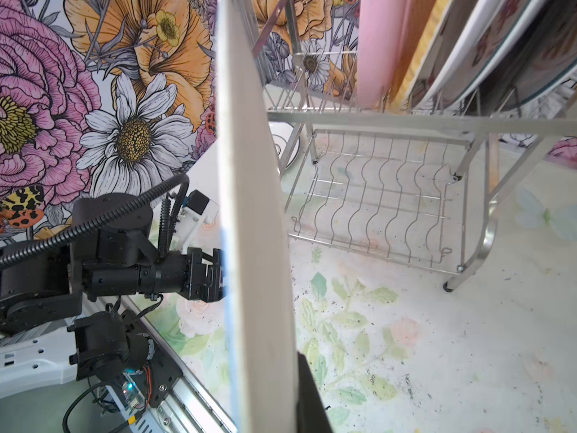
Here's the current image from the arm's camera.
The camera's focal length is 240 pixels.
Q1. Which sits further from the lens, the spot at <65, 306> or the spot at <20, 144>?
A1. the spot at <20, 144>

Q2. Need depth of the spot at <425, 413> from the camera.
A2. 34.8 cm

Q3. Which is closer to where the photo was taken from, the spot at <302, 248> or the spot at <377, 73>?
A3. the spot at <377, 73>

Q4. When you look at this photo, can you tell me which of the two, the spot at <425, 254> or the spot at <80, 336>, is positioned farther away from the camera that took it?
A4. the spot at <425, 254>

